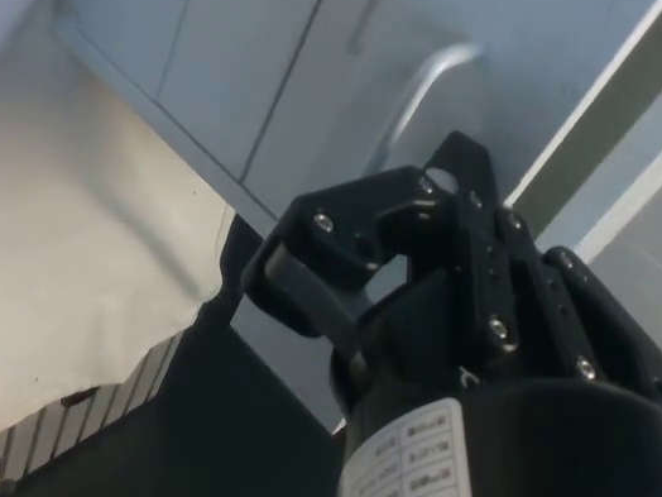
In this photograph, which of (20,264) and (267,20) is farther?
(20,264)

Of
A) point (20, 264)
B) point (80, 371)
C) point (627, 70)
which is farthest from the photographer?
point (80, 371)

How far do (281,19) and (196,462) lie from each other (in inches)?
33.62

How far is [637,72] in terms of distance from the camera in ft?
0.96

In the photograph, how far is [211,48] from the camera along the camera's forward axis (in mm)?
433

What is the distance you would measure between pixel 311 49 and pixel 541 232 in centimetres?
14.7

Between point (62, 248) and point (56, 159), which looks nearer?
point (56, 159)

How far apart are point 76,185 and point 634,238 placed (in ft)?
3.04

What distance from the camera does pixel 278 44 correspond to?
402mm

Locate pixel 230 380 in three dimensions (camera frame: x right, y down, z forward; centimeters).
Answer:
(-15.3, 20.1, 117.1)

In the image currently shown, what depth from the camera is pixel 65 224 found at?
671 mm

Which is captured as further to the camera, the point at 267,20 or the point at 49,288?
the point at 49,288

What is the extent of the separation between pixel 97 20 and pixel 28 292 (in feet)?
1.03

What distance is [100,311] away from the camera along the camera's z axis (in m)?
0.83

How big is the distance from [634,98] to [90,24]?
1.109 feet

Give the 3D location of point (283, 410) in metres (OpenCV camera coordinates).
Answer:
(-0.072, 0.246, 1.160)

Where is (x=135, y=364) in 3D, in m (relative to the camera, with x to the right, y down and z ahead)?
(-0.247, 0.147, 0.978)

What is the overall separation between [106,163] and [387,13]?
36.7 cm

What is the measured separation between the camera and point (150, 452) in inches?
43.96

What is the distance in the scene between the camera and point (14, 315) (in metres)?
0.72

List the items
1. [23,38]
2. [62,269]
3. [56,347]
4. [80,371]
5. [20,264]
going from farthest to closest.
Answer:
[80,371] > [56,347] > [62,269] > [20,264] > [23,38]

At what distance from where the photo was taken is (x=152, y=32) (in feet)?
1.50

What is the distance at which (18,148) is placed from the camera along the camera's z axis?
0.56m
